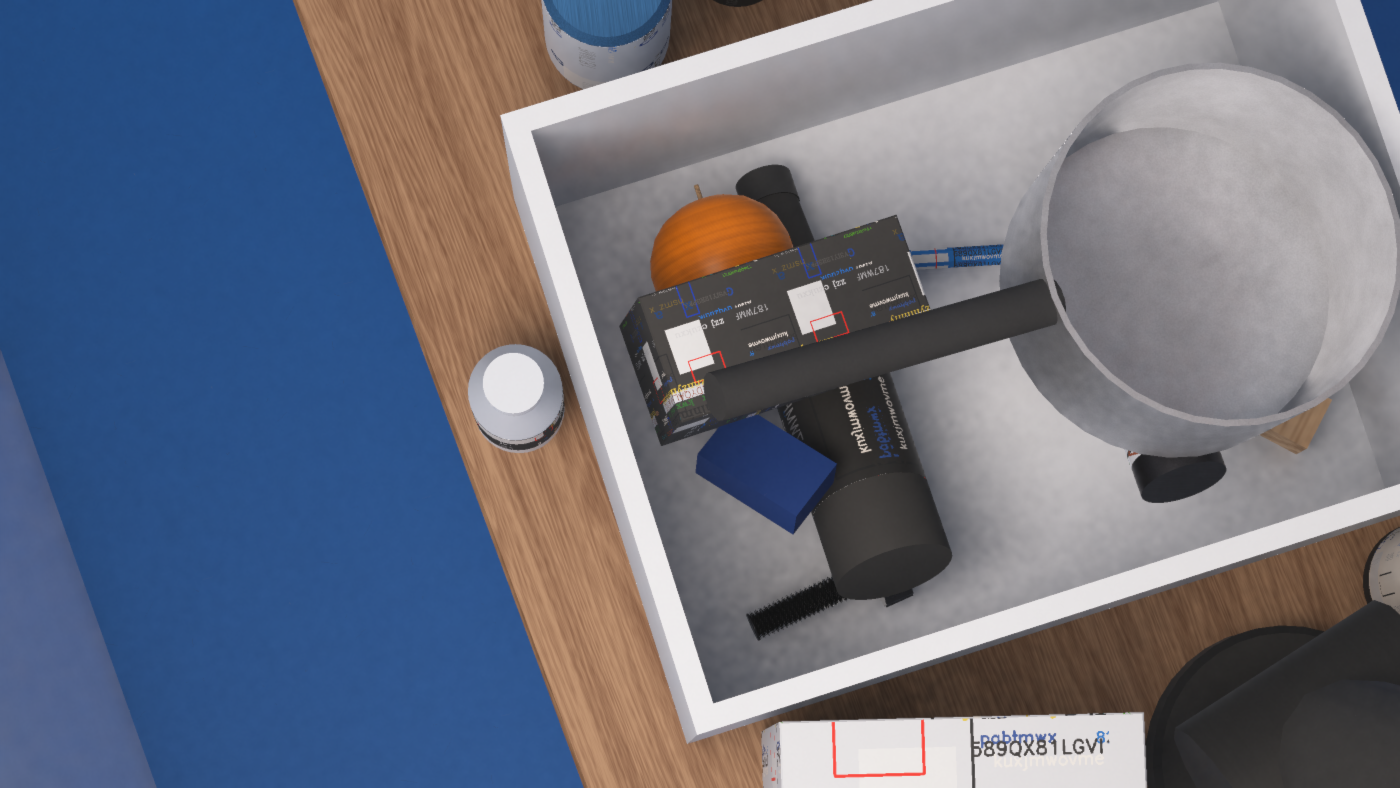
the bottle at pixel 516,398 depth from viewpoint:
5.6 feet
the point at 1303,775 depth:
5.1 feet
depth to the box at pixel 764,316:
5.3 feet
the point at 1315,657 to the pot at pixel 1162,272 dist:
0.6 feet
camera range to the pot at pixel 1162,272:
5.4 feet
